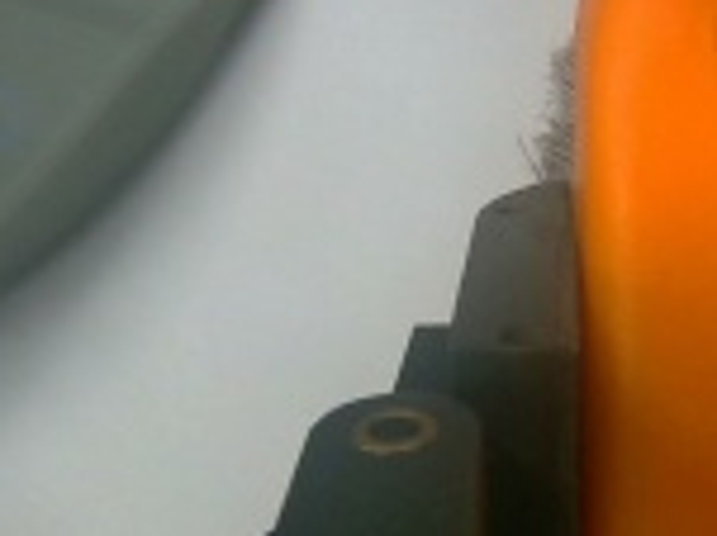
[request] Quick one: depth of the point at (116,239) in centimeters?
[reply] Roughly 24.7 centimetres
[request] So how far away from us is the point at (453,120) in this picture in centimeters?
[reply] Roughly 20.5 centimetres
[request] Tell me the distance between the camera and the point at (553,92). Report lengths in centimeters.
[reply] Roughly 19.3 centimetres
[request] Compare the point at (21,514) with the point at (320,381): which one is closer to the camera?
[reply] The point at (320,381)
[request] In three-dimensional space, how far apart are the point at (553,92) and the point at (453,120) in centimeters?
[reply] Roughly 2.2 centimetres
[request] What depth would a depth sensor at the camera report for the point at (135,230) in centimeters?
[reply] Roughly 24.5 centimetres
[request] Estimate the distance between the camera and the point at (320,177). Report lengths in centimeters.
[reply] Roughly 21.9 centimetres
